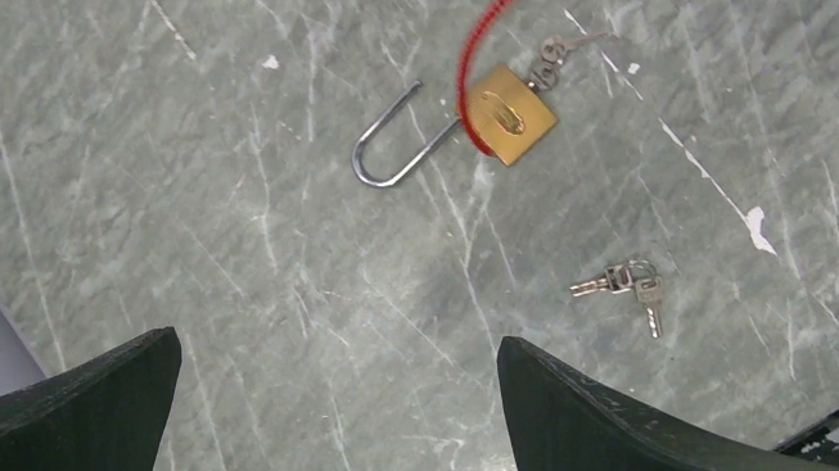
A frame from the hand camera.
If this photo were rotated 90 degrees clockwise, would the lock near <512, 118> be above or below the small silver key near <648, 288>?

above

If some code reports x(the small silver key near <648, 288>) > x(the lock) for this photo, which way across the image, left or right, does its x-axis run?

right

